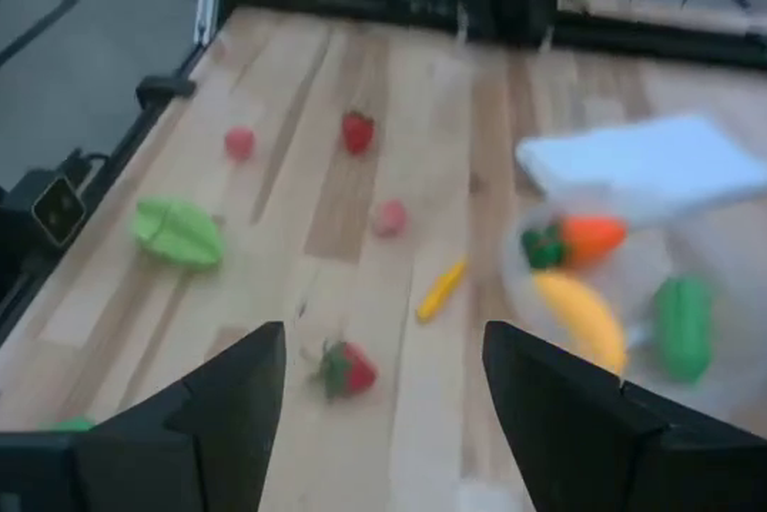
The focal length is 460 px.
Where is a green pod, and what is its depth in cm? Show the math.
Pixel: (685, 297)
Endpoints: (682, 277), (682, 380)
Apparent size = 380 - 277 = 103 px
True size ≈ 7.5 cm
Distance = focal length · true size / apparent size = 460 · 7.5 / 103 = 33.5 cm
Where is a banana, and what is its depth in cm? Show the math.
Pixel: (579, 307)
Endpoints: (553, 269), (622, 370)
Apparent size = √((622 - 553)² + (370 - 269)²) = 122 px
True size ≈ 7.9 cm
Distance = focal length · true size / apparent size = 460 · 7.9 / 122 = 29.8 cm
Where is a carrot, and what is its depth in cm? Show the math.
Pixel: (592, 234)
Endpoints: (590, 217), (597, 260)
Apparent size = √((597 - 590)² + (260 - 217)²) = 44 px
True size ≈ 3.4 cm
Distance = focal length · true size / apparent size = 460 · 3.4 / 44 = 35.5 cm
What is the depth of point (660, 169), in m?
0.450
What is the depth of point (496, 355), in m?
0.098
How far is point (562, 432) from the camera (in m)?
0.074
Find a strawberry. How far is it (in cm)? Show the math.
Pixel: (358, 126)
Endpoints: (358, 111), (358, 153)
Apparent size = 153 - 111 = 42 px
True size ≈ 3.8 cm
Distance = focal length · true size / apparent size = 460 · 3.8 / 42 = 41.6 cm
